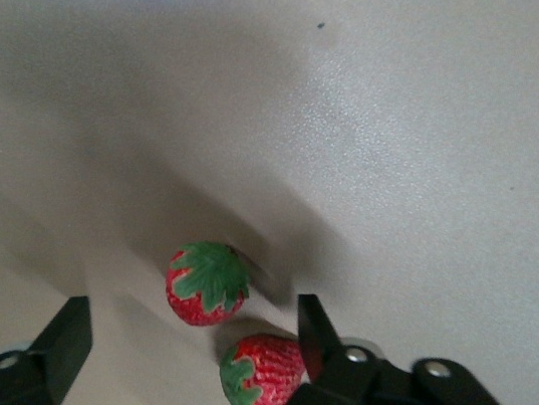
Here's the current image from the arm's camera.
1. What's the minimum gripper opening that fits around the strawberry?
3.1 centimeters.
